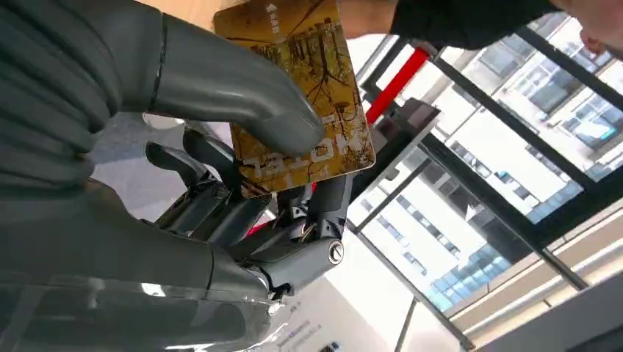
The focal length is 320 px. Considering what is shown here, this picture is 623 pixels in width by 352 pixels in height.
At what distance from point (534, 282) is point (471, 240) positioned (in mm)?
1017

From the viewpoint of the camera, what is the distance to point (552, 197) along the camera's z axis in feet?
9.753

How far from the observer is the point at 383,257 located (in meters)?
3.833

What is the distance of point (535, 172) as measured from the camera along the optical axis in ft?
9.888

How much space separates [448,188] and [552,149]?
107.9cm

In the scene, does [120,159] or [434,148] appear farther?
[434,148]

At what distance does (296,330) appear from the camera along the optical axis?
3320 millimetres

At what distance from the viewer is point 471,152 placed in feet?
10.703

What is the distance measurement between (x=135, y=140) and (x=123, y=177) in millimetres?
292

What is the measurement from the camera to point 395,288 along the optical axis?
3.582 m

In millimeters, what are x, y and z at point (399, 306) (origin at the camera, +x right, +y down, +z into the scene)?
(928, 1364, 3372)

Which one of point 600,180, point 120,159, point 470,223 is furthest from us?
point 470,223

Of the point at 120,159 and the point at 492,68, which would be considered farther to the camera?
the point at 492,68

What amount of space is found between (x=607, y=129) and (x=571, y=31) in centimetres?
88.2

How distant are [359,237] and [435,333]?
1.302m

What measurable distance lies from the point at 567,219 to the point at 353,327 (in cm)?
217.9

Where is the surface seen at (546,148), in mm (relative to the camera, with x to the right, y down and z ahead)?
(2094, -269, 2816)

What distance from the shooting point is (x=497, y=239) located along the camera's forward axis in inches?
139.37

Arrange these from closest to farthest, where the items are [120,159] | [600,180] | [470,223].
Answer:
[120,159]
[600,180]
[470,223]

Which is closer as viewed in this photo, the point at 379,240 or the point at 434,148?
the point at 434,148

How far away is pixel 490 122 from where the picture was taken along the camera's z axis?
314.4 centimetres

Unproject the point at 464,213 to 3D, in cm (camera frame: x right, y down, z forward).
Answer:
(174.0, 40.4, 361.2)

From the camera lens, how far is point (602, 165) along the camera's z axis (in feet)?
8.950
